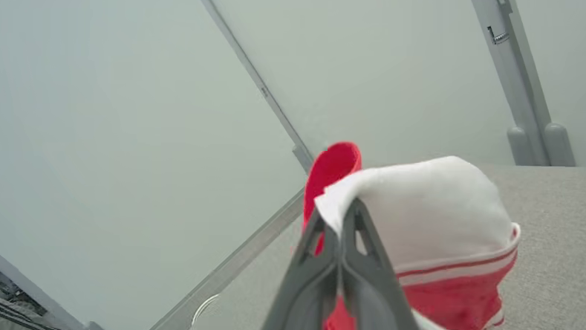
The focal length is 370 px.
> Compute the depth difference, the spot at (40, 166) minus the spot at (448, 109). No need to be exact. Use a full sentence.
The depth gap between the spot at (448, 109) and the farther spot at (40, 166) is 0.28 m.
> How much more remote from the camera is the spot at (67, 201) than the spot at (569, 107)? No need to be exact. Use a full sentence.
The difference in camera distance, the spot at (67, 201) minus the spot at (569, 107), is 0.52 m.
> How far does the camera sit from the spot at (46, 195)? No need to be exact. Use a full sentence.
The image puts the spot at (46, 195) at a depth of 1.09 m.
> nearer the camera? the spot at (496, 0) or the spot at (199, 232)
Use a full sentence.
From the camera's viewpoint, the closer of the spot at (496, 0) and the spot at (199, 232) is the spot at (496, 0).
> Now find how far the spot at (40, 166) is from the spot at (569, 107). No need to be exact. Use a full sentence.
The distance separating the spot at (569, 107) and the spot at (40, 166) is roughly 1.28 m.
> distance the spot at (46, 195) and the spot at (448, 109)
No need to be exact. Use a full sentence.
The Euclidean distance from the spot at (46, 195) to the spot at (448, 109) measures 1.11 m.
